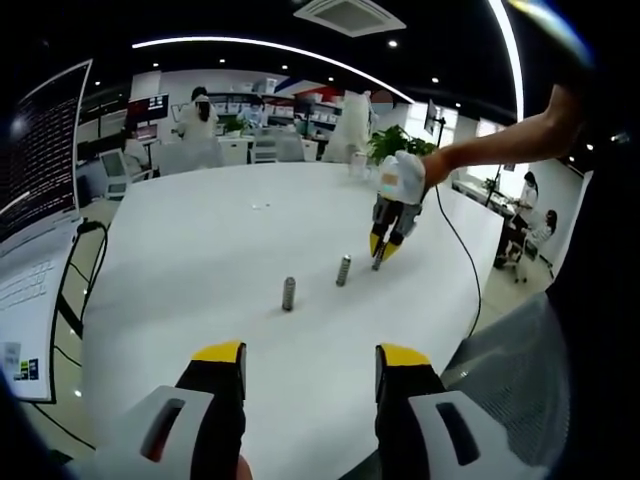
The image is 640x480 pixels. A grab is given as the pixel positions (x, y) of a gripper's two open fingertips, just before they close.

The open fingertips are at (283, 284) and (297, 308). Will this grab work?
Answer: Yes

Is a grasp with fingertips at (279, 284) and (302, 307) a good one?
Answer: Yes

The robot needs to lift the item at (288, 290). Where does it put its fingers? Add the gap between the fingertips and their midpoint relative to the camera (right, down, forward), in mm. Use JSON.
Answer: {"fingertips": [[275, 294], [302, 297]], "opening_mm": 37, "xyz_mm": [-36, 65, 288]}

